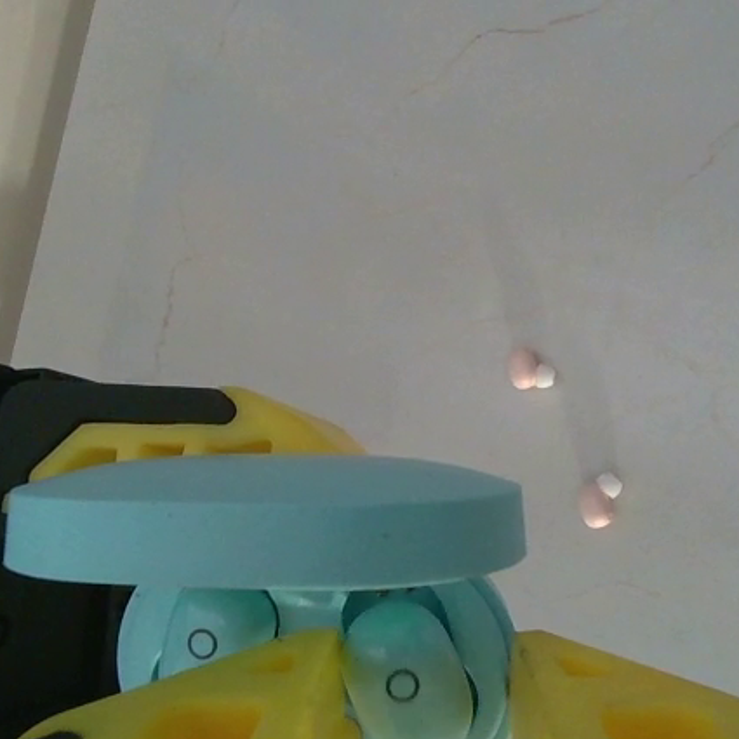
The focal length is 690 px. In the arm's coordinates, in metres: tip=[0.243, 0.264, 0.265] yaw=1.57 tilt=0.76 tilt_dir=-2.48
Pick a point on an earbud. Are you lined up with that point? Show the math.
Earbud: pixel (407, 682)
Spot straight below the gripper: (427, 661)
Offset right in the picture ≈ 0.001 m
Offset up in the picture ≈ -0.001 m
Picture right, in the arm's axes = (cos(yaw), sin(yaw)) = (cos(1.57), sin(1.57)) = (0.001, 1.000)
Picture up, in the arm's axes = (-sin(yaw), cos(yaw)) = (-1.000, 0.001)
Move = offset right · picture right + offset up · picture up = 0.001 · (0.001, 1.000) + (-0.001) · (-1.000, 0.001) = (0.001, 0.001) m
Target = tip + move = (0.243, 0.264) + (0.001, 0.001) = (0.244, 0.265) m
Distance to move = √(0.001² + 0.001²) = 0.001 m
Lined up (within 0.02 m)? 0.001 < 0.02, so yes
